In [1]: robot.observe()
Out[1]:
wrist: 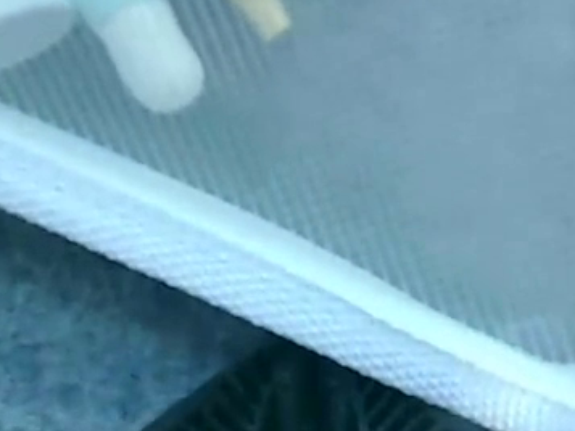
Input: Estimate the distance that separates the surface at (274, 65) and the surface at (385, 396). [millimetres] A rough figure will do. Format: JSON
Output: {"estimate_mm": 54}
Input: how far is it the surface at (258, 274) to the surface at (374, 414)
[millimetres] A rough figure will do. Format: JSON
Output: {"estimate_mm": 28}
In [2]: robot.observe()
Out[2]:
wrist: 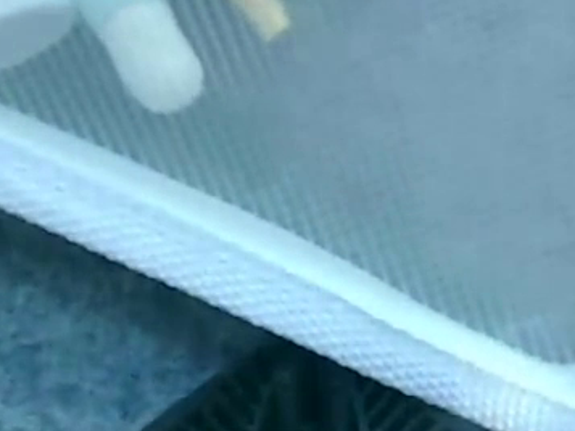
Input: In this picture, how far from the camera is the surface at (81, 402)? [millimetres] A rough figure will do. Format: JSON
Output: {"estimate_mm": 128}
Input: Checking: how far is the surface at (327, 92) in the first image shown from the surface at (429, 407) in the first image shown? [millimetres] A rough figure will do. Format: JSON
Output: {"estimate_mm": 51}
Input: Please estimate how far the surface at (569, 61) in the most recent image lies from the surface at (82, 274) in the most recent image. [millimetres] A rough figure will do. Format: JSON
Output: {"estimate_mm": 86}
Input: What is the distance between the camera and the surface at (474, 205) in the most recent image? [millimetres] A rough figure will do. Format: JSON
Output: {"estimate_mm": 114}
